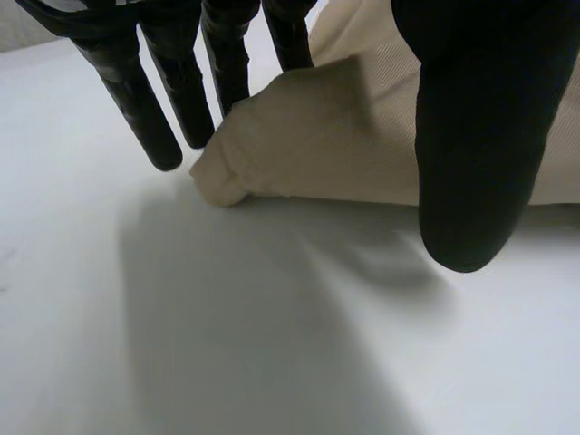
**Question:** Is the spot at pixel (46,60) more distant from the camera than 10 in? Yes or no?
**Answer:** yes

